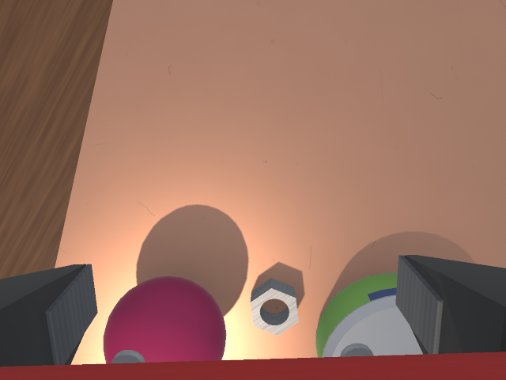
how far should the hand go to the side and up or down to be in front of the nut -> 0.015 m right, then 0.081 m down
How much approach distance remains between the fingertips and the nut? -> approximately 0.115 m
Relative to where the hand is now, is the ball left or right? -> left
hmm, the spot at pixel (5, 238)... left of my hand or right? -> left
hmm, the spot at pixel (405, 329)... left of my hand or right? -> right
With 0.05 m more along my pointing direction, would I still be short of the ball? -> yes
